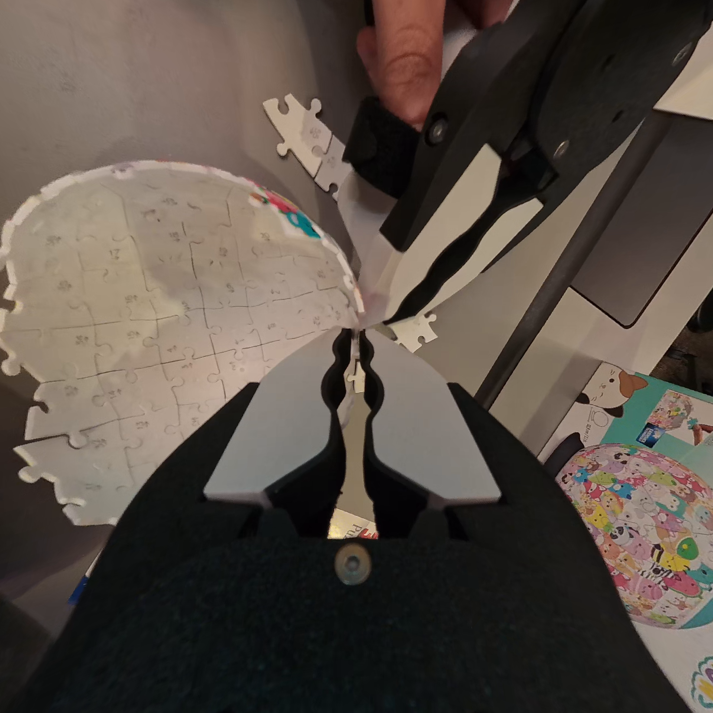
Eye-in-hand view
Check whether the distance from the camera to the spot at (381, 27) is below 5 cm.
no
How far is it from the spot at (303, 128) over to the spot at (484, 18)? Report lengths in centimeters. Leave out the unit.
9.3
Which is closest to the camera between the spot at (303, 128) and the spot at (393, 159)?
spot at (393, 159)
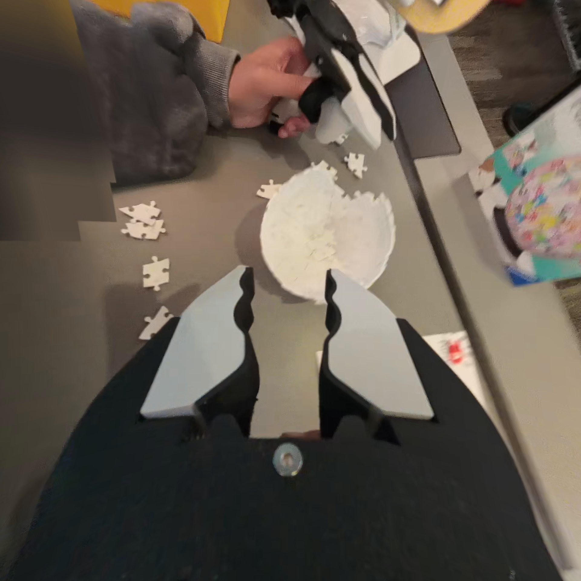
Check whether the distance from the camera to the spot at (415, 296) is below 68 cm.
yes
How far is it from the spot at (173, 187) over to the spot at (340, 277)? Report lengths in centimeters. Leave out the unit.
27.8
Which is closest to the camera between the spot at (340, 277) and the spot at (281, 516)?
spot at (281, 516)
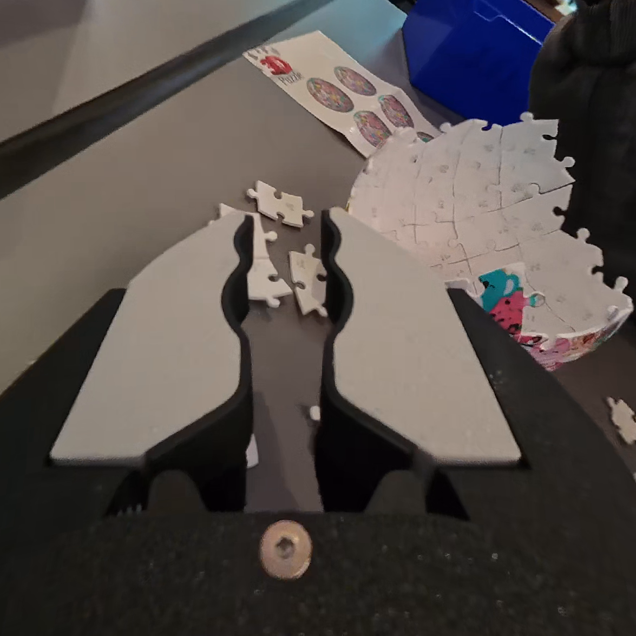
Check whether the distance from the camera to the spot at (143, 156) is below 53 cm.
yes
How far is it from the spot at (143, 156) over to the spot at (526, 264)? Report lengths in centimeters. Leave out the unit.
21.4
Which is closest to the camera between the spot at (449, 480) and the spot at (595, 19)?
spot at (449, 480)
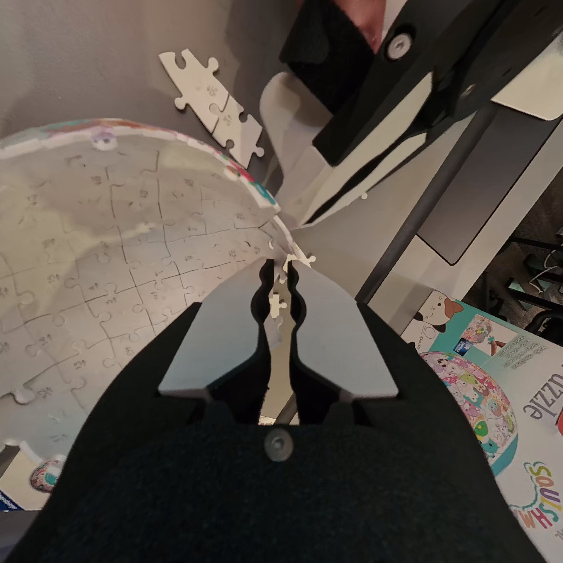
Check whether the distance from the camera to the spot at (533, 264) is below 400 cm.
yes
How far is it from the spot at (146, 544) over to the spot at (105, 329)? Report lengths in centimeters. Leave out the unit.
12.0
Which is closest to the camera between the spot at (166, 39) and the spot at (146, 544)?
spot at (146, 544)
